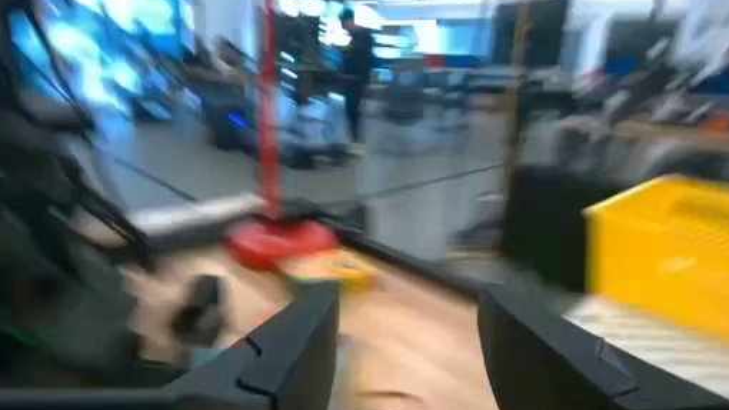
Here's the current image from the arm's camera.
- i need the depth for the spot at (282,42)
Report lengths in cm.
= 464.4
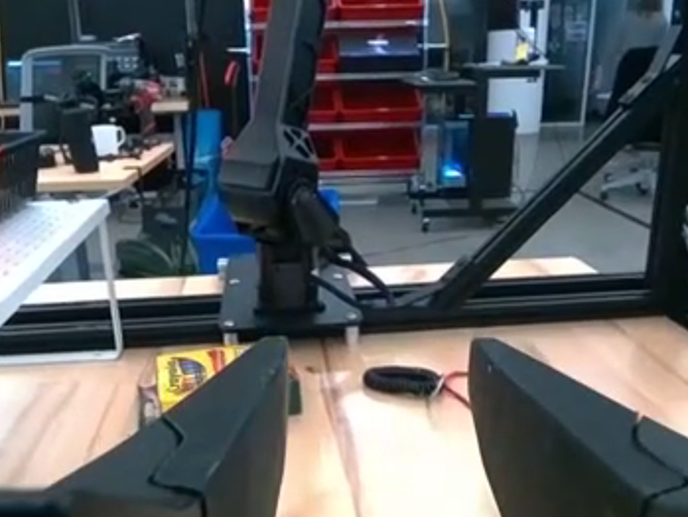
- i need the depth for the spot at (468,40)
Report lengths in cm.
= 412.9
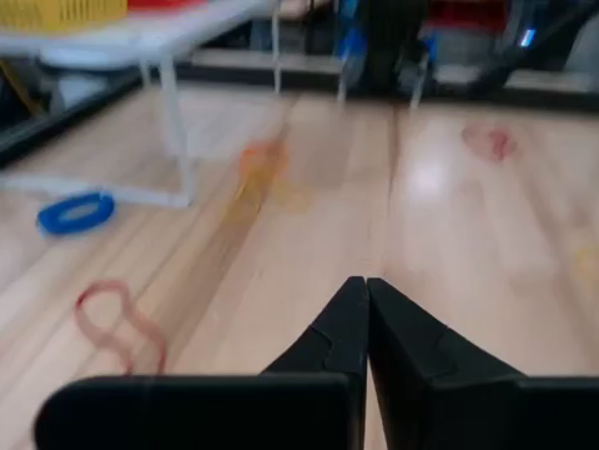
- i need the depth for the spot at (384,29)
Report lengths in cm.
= 53.9
